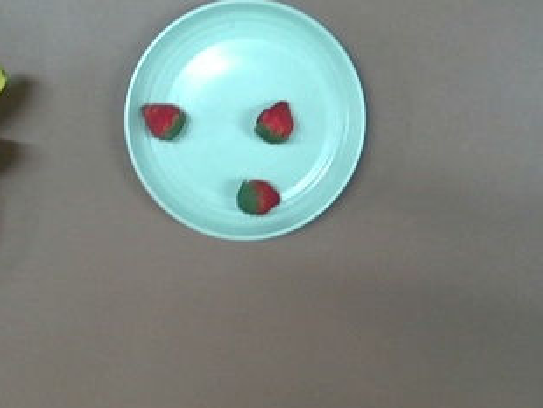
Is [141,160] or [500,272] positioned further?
[500,272]

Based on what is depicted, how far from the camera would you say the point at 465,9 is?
572mm

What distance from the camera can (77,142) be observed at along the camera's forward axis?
588mm

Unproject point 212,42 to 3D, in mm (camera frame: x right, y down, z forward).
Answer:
(-50, -135, 568)

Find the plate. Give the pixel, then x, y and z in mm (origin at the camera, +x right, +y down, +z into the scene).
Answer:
(198, 58), at (-62, -123, 571)

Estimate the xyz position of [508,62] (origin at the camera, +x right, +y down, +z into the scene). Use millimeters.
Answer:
(200, -120, 581)

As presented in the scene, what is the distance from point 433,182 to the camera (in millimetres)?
599

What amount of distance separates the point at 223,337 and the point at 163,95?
0.738 ft

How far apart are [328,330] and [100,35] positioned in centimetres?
32.9

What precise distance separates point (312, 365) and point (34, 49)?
1.228 feet

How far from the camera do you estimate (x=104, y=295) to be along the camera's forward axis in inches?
24.16

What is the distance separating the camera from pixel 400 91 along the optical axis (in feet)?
1.917

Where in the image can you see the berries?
[162,123]

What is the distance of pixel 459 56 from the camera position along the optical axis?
0.580m

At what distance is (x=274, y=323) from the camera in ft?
2.036

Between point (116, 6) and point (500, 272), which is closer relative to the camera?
point (116, 6)

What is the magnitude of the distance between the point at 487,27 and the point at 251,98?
207 mm

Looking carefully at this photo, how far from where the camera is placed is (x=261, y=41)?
56.9 centimetres
